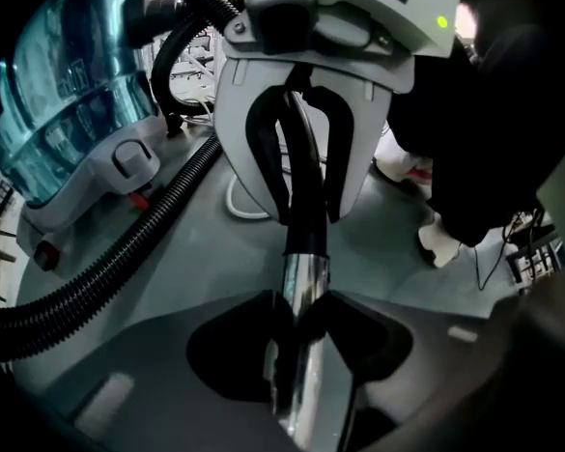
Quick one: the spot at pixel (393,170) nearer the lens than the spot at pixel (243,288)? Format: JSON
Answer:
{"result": false}
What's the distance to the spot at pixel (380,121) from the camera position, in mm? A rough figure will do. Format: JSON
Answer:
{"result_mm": 62}
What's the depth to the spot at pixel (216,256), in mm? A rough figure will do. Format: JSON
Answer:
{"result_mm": 174}
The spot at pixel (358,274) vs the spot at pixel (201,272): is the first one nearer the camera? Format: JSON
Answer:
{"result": false}
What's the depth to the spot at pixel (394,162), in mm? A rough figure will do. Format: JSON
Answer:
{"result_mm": 304}
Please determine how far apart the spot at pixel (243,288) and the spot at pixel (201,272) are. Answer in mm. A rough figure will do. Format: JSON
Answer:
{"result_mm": 55}
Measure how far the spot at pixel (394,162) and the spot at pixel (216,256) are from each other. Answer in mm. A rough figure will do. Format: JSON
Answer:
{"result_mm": 452}
